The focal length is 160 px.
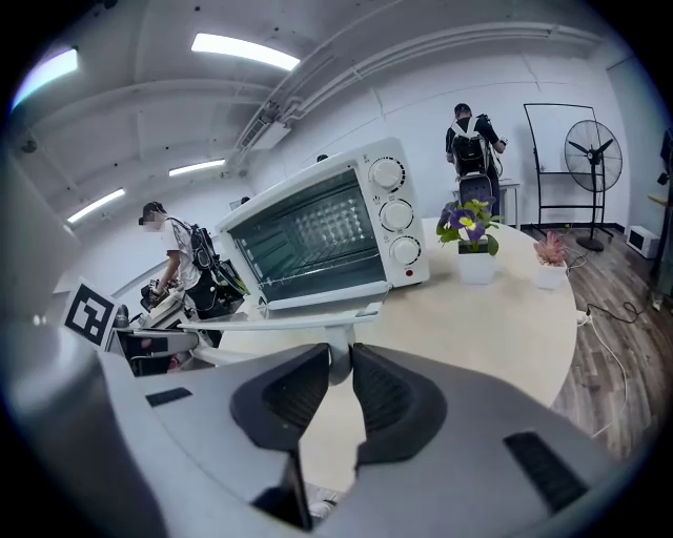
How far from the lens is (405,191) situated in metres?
0.22

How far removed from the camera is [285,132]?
2674 mm

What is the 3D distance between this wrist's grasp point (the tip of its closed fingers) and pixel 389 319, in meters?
0.18

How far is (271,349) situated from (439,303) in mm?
326

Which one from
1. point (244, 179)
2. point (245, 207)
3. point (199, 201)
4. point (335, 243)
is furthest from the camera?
point (244, 179)

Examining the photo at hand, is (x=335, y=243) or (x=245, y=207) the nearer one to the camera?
(x=245, y=207)

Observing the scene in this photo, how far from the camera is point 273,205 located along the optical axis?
0.28 m

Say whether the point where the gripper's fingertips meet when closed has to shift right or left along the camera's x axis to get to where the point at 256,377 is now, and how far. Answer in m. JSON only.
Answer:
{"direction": "left", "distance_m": 0.031}

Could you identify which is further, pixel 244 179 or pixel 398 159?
pixel 244 179

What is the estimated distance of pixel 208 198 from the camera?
10.964ft

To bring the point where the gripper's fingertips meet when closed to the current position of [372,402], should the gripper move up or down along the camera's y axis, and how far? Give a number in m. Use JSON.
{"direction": "down", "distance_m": 0.030}

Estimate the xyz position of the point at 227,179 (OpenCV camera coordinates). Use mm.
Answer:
(-3269, -2521, 3681)

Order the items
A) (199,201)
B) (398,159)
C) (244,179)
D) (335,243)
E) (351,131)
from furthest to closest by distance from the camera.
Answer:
1. (244,179)
2. (199,201)
3. (351,131)
4. (335,243)
5. (398,159)

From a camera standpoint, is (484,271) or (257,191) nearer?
(484,271)

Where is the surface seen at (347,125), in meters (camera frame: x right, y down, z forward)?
(0.116, -2.477, 2.253)

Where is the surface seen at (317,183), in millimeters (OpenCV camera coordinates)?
(-40, -139, 247)

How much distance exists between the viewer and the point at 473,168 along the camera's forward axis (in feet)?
3.42

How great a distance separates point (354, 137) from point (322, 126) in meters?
0.76

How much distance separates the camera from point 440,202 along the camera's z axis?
2116mm

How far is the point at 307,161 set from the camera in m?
2.98

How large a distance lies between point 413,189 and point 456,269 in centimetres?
20.6

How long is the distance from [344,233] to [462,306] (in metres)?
0.40

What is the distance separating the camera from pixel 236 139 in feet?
8.65

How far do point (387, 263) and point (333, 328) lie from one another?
199 mm

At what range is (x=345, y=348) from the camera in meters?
0.10

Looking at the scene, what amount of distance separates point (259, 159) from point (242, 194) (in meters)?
1.24

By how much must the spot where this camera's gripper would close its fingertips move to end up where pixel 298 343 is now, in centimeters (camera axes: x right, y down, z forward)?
(-7.3, 9.2, 17.0)
